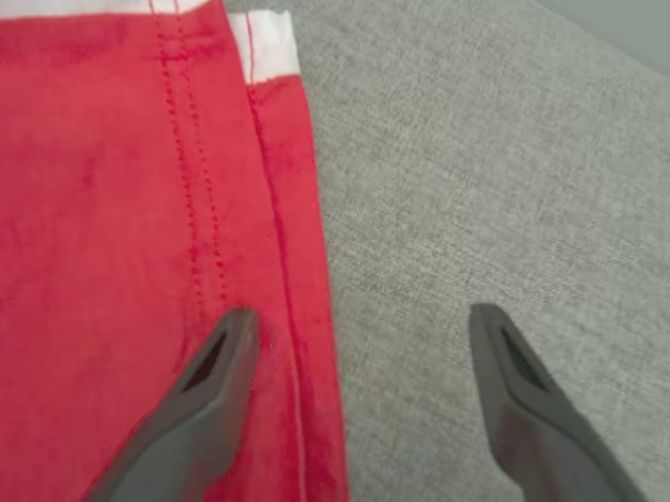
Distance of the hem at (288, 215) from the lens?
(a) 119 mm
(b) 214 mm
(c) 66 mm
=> a
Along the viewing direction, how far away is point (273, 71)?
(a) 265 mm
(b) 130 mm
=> b
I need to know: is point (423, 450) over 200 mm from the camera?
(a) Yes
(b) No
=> b
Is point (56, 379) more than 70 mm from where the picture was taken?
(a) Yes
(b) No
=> a
